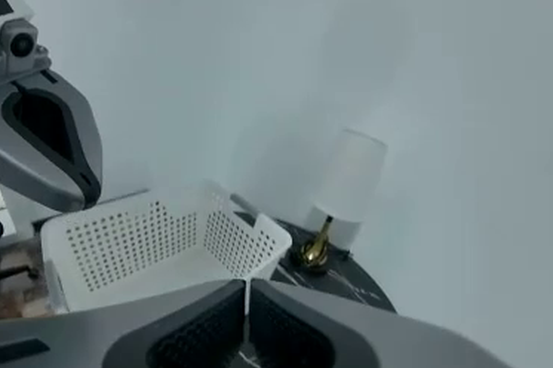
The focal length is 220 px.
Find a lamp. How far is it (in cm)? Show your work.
Location: (352, 174)
Edges: (316, 193), (365, 214)
Span in pixels = sqrt((365 - 316)^2 + (214 - 193)^2) = 53 px
Physical span ≈ 12.2 cm
Distance from the camera = focal length * physical span / span in pixels = 220 * 12.2 / 53 = 50.6 cm
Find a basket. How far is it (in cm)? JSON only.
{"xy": [168, 239], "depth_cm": 49.6}
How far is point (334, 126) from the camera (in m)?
0.64
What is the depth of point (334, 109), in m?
0.63
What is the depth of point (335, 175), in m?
0.49
